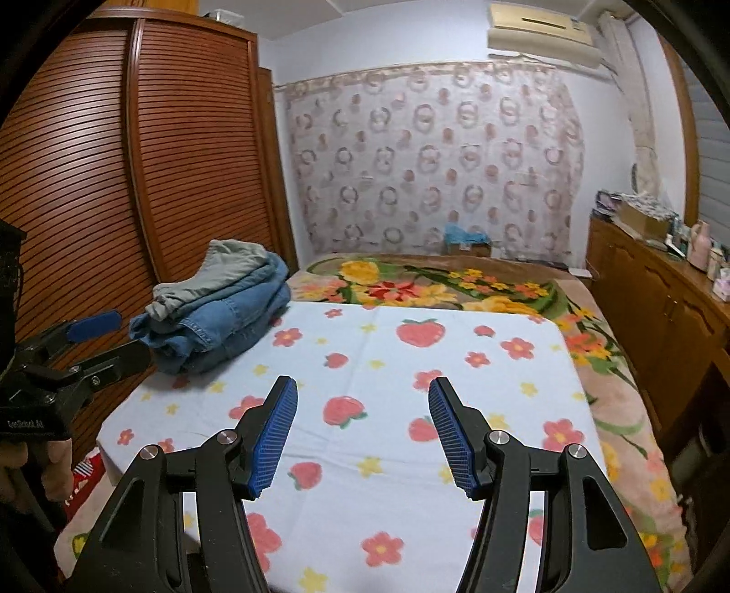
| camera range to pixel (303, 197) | 2.35 m |
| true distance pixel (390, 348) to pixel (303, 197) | 2.20 m |
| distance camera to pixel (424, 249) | 2.23 m |
